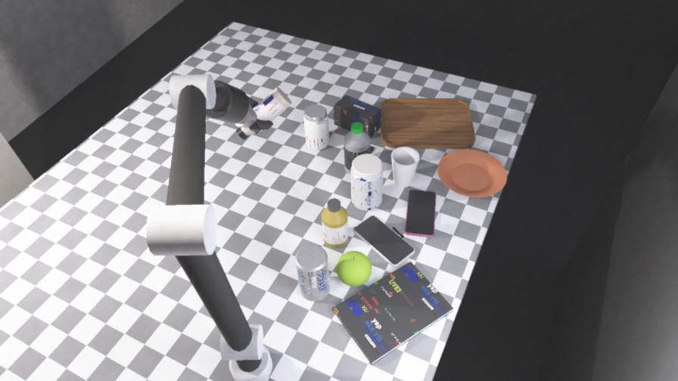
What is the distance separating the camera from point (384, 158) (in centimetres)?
133.8

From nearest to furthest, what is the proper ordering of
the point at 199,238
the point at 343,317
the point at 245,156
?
the point at 199,238
the point at 343,317
the point at 245,156

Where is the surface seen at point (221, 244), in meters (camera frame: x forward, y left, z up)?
(1.156, 0.278, -0.128)

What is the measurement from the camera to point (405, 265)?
108.7cm

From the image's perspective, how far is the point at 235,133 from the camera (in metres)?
1.428

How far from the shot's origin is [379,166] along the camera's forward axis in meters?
1.134

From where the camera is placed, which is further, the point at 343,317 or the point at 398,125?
the point at 398,125

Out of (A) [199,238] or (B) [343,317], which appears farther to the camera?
(B) [343,317]

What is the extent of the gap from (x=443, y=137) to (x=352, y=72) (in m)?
0.423

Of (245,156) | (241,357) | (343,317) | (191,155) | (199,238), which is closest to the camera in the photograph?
(199,238)

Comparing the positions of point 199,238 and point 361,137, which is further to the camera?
point 361,137

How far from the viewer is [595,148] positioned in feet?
8.117

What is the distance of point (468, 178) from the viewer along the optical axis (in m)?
1.271

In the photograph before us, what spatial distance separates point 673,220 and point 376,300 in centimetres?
58.0

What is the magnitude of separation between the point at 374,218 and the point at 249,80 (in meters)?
0.713

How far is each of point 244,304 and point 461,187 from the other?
1.996ft

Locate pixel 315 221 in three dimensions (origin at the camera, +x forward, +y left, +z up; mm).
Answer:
(1196, 56, -75)

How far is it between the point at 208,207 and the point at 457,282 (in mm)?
672

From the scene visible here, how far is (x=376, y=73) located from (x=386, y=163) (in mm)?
424

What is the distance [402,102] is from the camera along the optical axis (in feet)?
4.916

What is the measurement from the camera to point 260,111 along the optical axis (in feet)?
3.609

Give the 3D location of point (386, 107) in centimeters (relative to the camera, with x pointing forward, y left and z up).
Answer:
(148.3, -14.3, 25.1)

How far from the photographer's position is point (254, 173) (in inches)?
51.72
